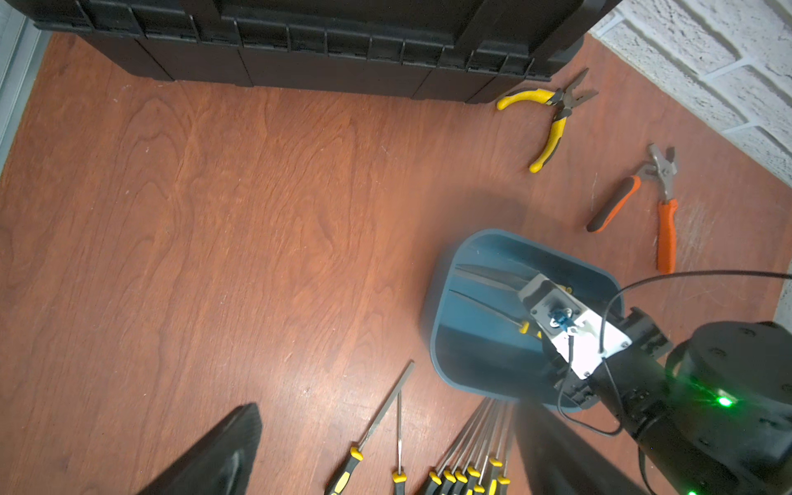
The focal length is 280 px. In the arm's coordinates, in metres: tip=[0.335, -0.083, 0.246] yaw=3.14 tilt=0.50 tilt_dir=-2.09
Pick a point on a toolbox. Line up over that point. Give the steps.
Toolbox: at (458, 50)
Going straight down, the gripper lands at: (337, 293)
Error right in the image ≈ 0.091 m
Error up in the image ≈ 0.200 m
Image right, in the arm's axes = (cos(yaw), sin(yaw)) = (cos(3.14), sin(3.14)) = (-1.000, 0.002)
Image up, in the arm's axes = (-sin(yaw), cos(yaw)) = (-0.002, -1.000)
Move = error right × image right + error up × image up = 0.091 × (-1.000, 0.002) + 0.200 × (-0.002, -1.000) = (-0.091, -0.200) m
New position = tip + move = (0.335, -0.083) + (-0.091, -0.200) = (0.244, -0.283) m
Distance to move = √((-0.091)² + (-0.200)²) = 0.220 m
Lined up already (within 0.02 m)? 0.220 ≥ 0.02, so no
